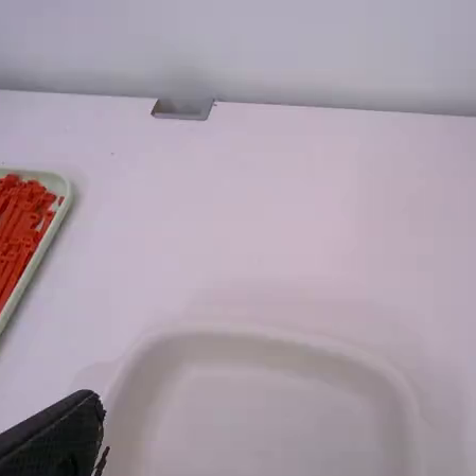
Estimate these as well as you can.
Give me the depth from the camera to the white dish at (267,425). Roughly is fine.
Maybe 27 centimeters.
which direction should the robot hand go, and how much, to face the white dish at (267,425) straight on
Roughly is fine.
Approximately 2 centimeters left and 15 centimeters down.
